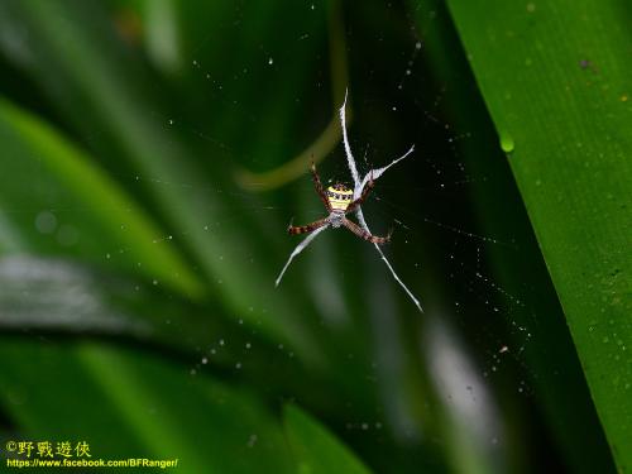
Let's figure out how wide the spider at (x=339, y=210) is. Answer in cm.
about 2.2 cm
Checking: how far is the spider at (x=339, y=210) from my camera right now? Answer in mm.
about 254 mm
